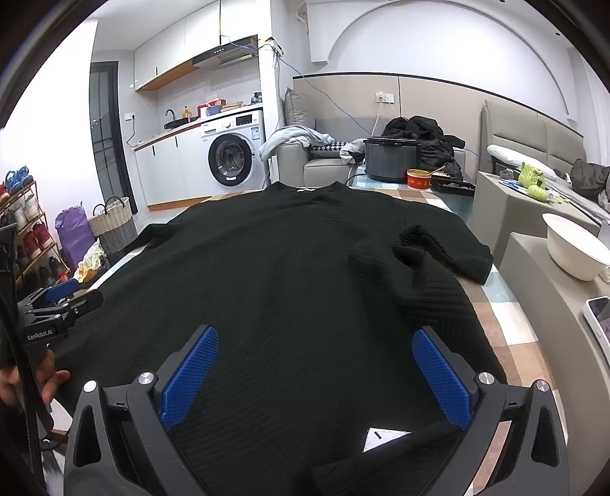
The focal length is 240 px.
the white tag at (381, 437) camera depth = 13 centimetres.
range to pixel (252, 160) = 212 centimetres.
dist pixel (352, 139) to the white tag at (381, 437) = 282 centimetres.
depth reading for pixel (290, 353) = 21 centimetres.
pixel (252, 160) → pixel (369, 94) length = 161 centimetres.
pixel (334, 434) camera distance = 13 centimetres.
